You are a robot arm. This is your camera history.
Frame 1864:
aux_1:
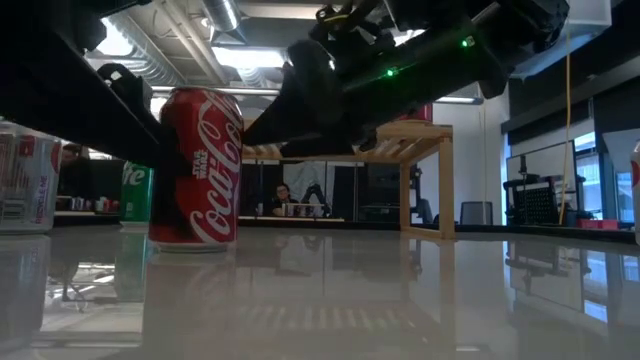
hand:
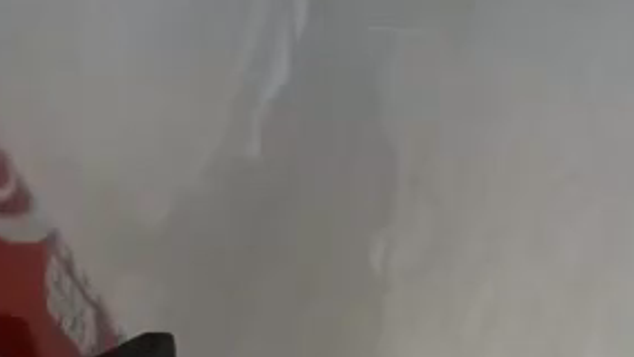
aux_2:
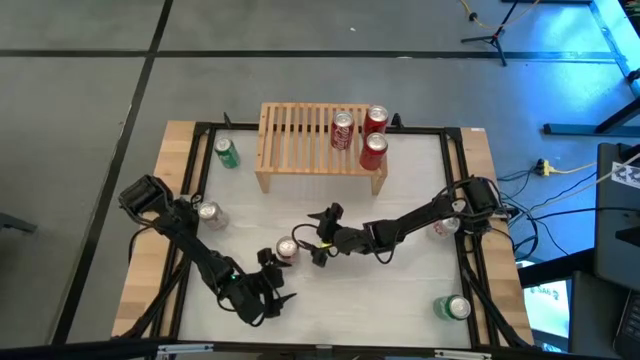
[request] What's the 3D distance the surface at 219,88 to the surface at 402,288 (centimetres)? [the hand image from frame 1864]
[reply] roughly 8.7 centimetres
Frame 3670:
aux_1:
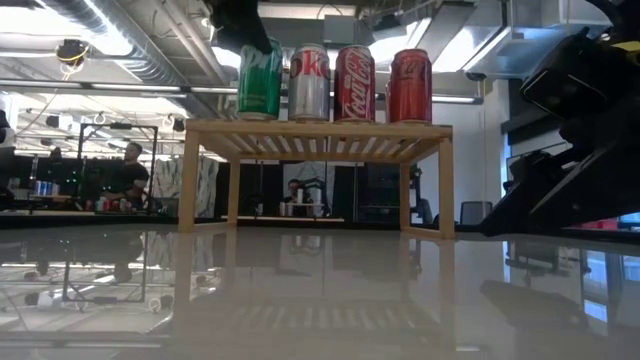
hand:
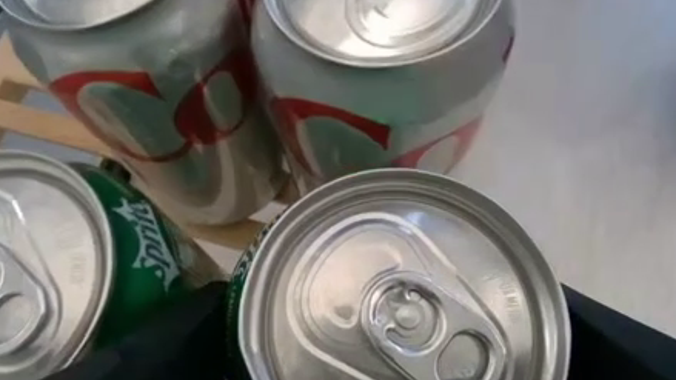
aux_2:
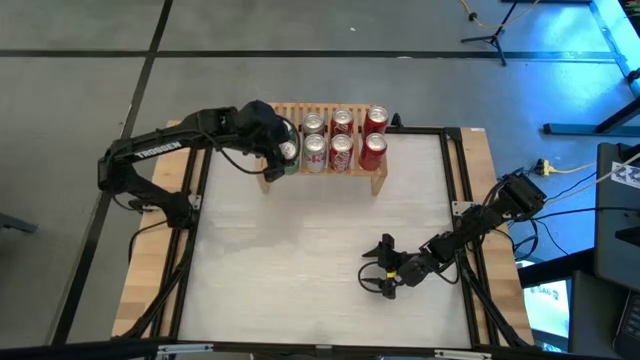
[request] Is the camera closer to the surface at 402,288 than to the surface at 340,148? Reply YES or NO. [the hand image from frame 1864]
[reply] YES
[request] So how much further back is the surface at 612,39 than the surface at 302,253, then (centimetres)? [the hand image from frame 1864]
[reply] roughly 4.0 centimetres
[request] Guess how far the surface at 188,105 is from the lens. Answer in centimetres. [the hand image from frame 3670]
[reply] roughly 13.4 centimetres
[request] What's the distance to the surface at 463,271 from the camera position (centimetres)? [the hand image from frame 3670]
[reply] roughly 8.5 centimetres
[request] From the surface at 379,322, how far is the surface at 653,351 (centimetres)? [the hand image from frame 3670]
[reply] roughly 4.0 centimetres
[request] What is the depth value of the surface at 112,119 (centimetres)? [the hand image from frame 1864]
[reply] roughly 21.8 centimetres
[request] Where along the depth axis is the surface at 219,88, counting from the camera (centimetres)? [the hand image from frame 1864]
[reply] roughly 22.3 centimetres
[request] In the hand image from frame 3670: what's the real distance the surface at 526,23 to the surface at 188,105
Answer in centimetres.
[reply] roughly 39.4 centimetres
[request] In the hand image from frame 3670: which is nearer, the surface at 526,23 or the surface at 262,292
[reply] the surface at 262,292
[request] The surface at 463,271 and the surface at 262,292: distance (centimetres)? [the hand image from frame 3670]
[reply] roughly 3.4 centimetres
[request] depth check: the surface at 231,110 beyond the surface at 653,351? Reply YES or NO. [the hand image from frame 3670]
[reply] YES
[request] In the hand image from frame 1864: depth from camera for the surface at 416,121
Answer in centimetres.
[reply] roughly 20.9 centimetres
